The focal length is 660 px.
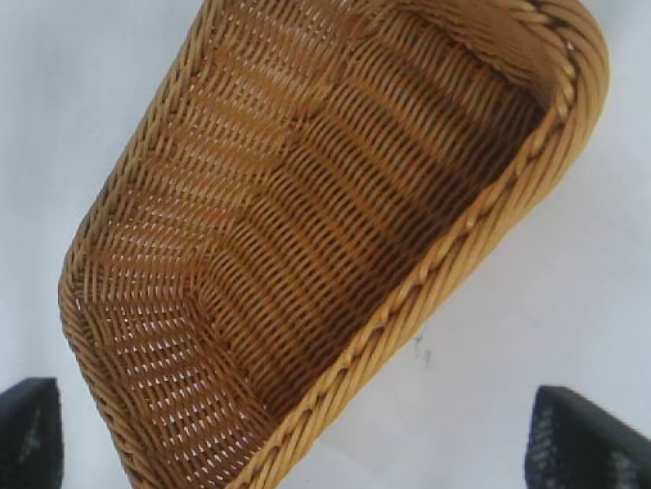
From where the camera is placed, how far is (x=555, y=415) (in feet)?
0.366

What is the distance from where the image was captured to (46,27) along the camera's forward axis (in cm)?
54.6

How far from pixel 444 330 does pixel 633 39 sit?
0.144m

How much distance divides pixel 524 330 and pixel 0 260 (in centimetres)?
47.3

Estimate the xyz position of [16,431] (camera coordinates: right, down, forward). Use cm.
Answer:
(-4.7, 2.9, 9.8)

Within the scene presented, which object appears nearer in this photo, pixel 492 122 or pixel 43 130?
pixel 492 122

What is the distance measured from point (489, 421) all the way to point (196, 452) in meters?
0.142

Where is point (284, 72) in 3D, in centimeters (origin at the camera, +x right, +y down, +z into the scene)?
(-2.1, -8.8, 33.9)

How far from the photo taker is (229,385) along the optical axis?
14.37 inches

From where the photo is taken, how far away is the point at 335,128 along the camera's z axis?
0.348 meters

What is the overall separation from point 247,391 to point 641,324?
0.204 meters

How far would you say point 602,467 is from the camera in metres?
0.098

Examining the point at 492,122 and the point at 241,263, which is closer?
the point at 492,122

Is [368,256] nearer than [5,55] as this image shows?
Yes

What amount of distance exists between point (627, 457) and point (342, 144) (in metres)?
0.266

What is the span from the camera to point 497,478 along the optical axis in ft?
0.943

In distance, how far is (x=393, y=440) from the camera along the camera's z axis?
319mm

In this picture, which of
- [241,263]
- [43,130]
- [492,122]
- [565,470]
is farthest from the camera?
[43,130]

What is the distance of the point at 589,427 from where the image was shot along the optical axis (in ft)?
0.334

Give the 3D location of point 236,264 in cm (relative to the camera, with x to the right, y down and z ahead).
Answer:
(-5.3, 1.2, 38.1)

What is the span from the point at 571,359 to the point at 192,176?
20.2cm

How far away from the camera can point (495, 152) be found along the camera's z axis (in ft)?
0.963

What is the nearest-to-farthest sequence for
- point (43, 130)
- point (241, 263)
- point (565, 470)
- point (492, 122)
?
point (565, 470), point (492, 122), point (241, 263), point (43, 130)
